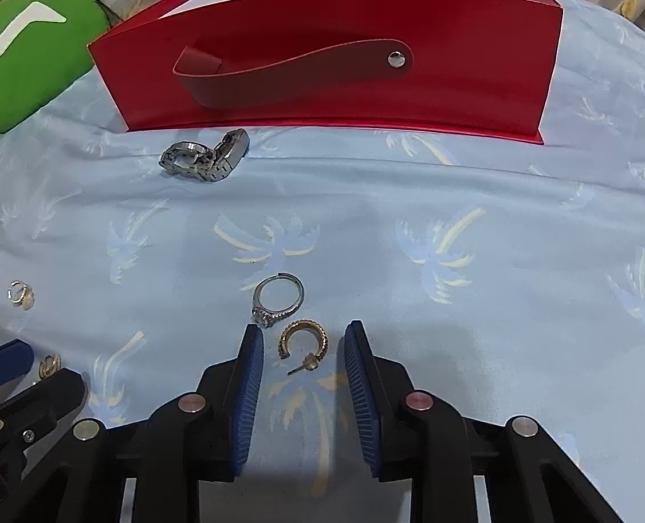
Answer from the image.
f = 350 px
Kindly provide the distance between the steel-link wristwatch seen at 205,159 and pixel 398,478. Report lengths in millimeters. 193 mm
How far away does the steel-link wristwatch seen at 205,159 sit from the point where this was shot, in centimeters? 20.0 cm
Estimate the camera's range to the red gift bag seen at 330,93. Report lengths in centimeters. 20.0 cm
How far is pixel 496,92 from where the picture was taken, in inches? 6.8 in
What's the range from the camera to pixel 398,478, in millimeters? 69 mm
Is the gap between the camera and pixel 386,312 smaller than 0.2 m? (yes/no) yes
